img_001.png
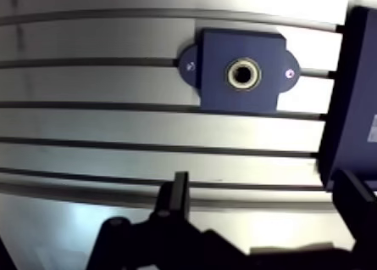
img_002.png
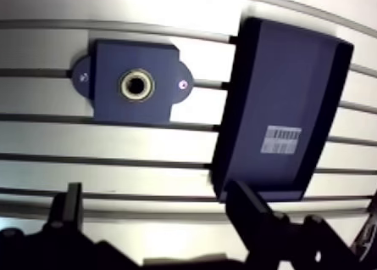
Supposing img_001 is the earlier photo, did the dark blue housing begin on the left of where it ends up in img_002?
no
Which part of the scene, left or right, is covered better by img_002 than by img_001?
right
